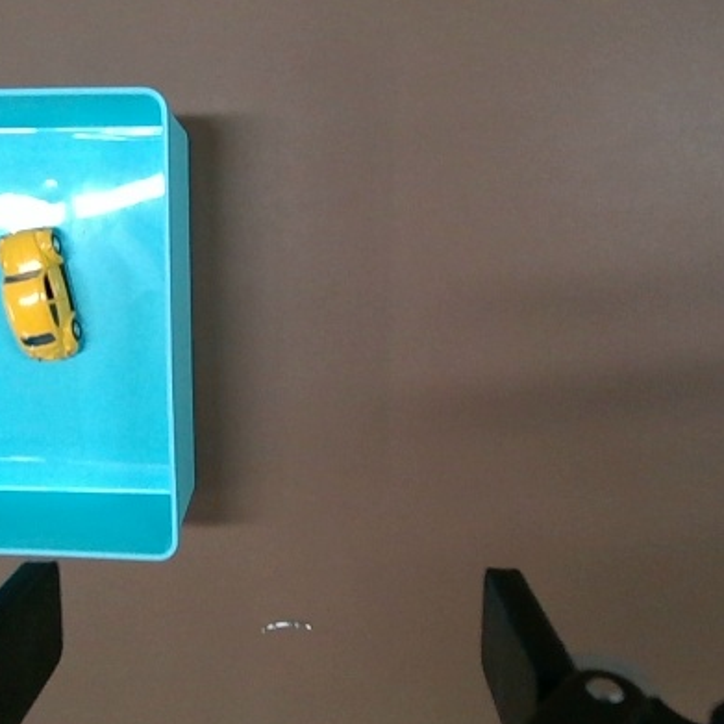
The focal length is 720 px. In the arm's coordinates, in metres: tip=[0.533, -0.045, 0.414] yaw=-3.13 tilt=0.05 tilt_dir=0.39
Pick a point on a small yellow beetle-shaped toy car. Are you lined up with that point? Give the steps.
Small yellow beetle-shaped toy car: pixel (37, 293)
Spot straight below the gripper: (331, 358)
Error right in the image: about -0.222 m
Error up in the image: about 0.059 m
Image right, in the arm's axes = (cos(yaw), sin(yaw)) = (cos(-3.13), sin(-3.13)) = (-1.000, -0.012)
Image up, in the arm's axes = (-sin(yaw), cos(yaw)) = (0.012, -1.000)
Move = error right * image right + error up * image up = -0.222 * (-1.000, -0.012) + 0.059 * (0.012, -1.000) = (0.223, -0.056) m
Target = tip + move = (0.533, -0.045) + (0.223, -0.056) = (0.756, -0.101) m
Distance to move = sqrt(0.223^2 + (-0.056)^2) = 0.230 m
Lined up (within 0.02 m)? 0.230 >= 0.02, so no
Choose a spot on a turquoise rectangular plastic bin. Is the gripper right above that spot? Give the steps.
Turquoise rectangular plastic bin: pixel (178, 312)
Spot straight below the gripper: (331, 358)
Error right in the image: about -0.110 m
Error up in the image: about 0.043 m
Image right, in the arm's axes = (cos(yaw), sin(yaw)) = (cos(-3.13), sin(-3.13)) = (-1.000, -0.012)
Image up, in the arm's axes = (-sin(yaw), cos(yaw)) = (0.012, -1.000)
Move = error right * image right + error up * image up = -0.110 * (-1.000, -0.012) + 0.043 * (0.012, -1.000) = (0.111, -0.042) m
Target = tip + move = (0.533, -0.045) + (0.111, -0.042) = (0.644, -0.087) m
Distance to move = sqrt(0.111^2 + (-0.042)^2) = 0.119 m
Lined up (within 0.02 m)? 0.119 >= 0.02, so no
